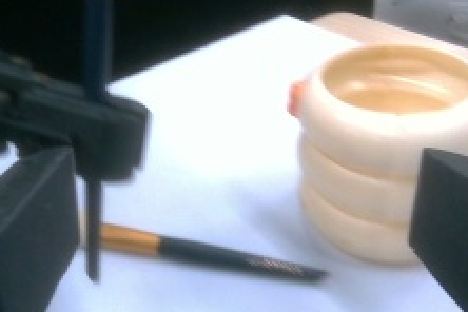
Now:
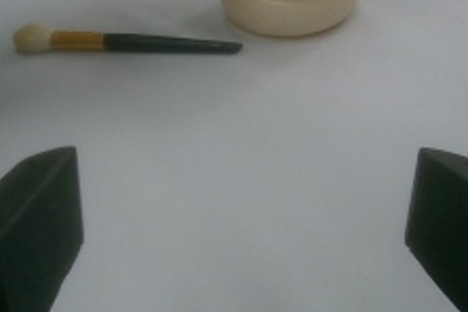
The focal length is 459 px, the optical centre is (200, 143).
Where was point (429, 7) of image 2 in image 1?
out of view
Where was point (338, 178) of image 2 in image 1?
out of view
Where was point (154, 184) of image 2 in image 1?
out of view
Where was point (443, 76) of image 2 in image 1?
out of view
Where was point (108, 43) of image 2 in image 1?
[164, 248]
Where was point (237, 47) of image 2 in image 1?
[318, 274]
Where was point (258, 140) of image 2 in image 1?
out of view
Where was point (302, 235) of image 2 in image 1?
out of view
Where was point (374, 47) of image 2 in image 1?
out of view
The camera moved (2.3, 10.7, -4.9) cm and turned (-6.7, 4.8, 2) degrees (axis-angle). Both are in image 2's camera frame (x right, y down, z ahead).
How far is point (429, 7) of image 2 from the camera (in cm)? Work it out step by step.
Same point in image 1: out of view, so can't triangulate
Depth by eye ~ 33.7 cm
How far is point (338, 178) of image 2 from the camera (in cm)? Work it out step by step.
Same point in image 1: out of view, so can't triangulate
Depth by eye ~ 23.2 cm
